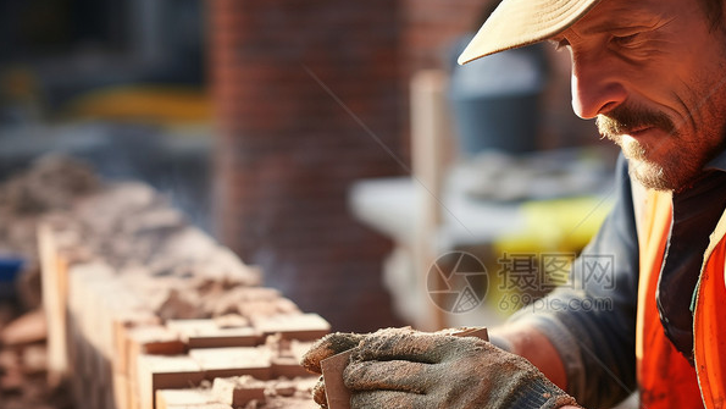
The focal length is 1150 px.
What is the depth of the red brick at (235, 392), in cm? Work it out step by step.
Edge pixels: (212, 392), (266, 387)
Real size ≈ 11.8 cm
Size in pixels = sqrt((266 - 212)^2 + (392 - 387)^2) = 54 px
Depth = focal length * real size / size in pixels = 1150 * 11.8 / 54 = 251.3 cm
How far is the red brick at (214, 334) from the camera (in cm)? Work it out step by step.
Edge pixels: (166, 323), (263, 338)
Real size ≈ 24.4 cm
Size in pixels = sqrt((263 - 166)^2 + (338 - 323)^2) = 98 px
Depth = focal length * real size / size in pixels = 1150 * 24.4 / 98 = 286.3 cm
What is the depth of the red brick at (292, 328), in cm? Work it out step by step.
Edge pixels: (254, 326), (330, 326)
Real size ≈ 19.2 cm
Size in pixels = 330 - 254 = 76 px
Depth = focal length * real size / size in pixels = 1150 * 19.2 / 76 = 290.5 cm
